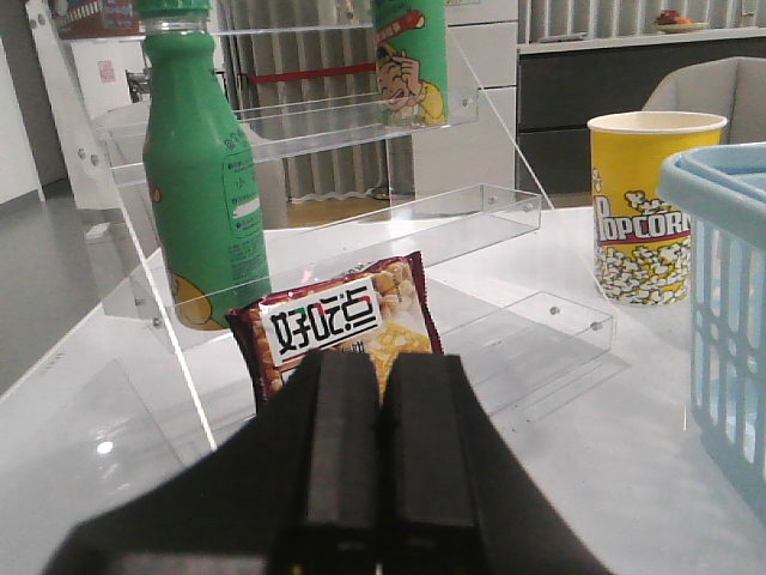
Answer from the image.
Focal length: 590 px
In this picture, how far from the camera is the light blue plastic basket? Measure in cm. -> About 29.2 cm from the camera.
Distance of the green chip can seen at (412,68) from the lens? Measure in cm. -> About 51.5 cm from the camera.
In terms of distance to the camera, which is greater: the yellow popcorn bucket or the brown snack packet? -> The more distant is the yellow popcorn bucket.
